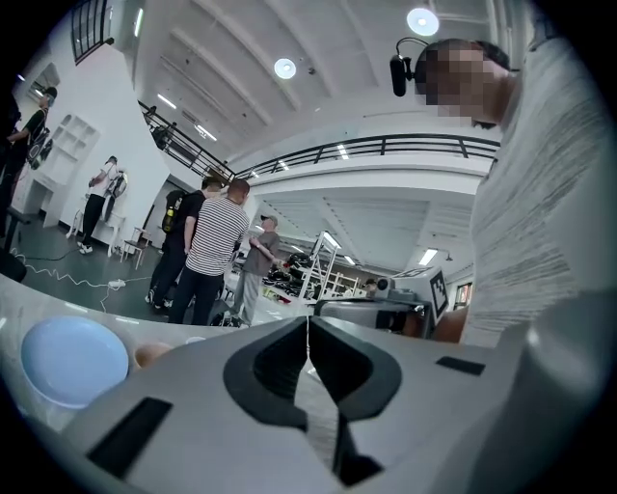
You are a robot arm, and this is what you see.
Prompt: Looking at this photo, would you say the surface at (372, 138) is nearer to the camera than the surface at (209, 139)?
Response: yes

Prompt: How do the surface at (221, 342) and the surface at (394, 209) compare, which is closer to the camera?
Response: The closer one is the surface at (221, 342).

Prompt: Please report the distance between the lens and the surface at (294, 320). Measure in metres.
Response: Roughly 0.1 m.

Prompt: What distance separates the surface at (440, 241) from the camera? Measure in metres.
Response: That's 2.5 m.

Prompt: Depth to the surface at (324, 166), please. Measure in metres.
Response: It's about 2.1 m away.

